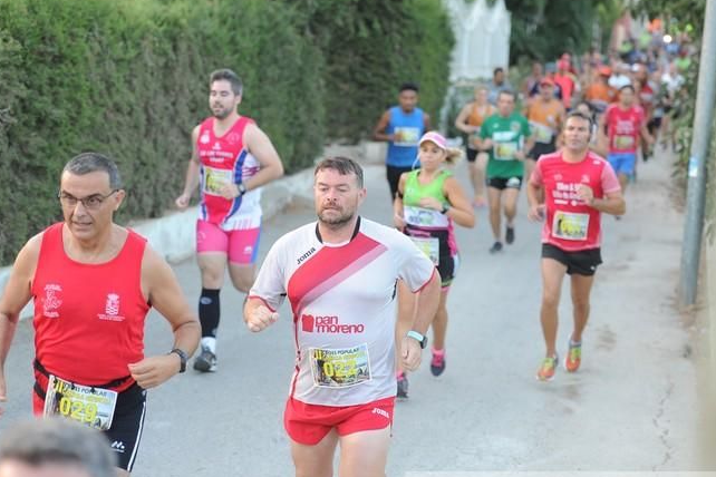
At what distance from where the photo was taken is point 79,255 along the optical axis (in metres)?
4.69

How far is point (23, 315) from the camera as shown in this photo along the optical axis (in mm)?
9972

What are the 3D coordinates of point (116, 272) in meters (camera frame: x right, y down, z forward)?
(-0.95, 0.13, 4.64)

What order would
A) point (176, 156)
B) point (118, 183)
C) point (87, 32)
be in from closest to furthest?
1. point (118, 183)
2. point (87, 32)
3. point (176, 156)

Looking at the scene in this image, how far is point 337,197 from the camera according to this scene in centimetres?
516

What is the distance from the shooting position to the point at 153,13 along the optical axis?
12651 mm

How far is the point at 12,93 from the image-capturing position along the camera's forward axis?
915 centimetres

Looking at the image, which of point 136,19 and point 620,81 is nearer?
point 136,19

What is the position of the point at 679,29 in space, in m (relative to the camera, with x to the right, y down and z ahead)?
(3.97, -2.58, 14.46)

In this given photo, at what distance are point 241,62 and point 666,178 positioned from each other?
1224 cm

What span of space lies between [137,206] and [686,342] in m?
5.70

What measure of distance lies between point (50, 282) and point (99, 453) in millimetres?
2444

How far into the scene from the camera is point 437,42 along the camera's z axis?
88.2 feet

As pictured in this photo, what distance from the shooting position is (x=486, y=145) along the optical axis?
1532cm

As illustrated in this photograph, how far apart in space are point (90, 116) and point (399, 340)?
18.5 ft

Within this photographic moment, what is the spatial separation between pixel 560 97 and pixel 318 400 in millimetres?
22910

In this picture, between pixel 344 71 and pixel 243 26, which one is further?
pixel 344 71

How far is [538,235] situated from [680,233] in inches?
93.5

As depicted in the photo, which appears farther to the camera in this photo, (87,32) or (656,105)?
(656,105)

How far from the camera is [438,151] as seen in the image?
852cm

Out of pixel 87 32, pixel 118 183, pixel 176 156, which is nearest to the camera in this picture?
pixel 118 183

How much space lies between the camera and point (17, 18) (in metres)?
9.51

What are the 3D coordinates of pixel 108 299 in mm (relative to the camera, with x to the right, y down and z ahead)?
(-974, 238, 4608)
